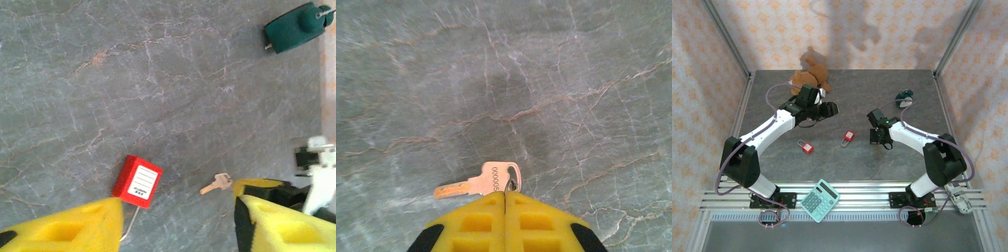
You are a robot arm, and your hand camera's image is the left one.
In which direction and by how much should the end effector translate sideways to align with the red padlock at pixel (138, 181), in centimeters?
Left by 4 cm.

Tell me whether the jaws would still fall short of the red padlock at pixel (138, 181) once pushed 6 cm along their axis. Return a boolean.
True

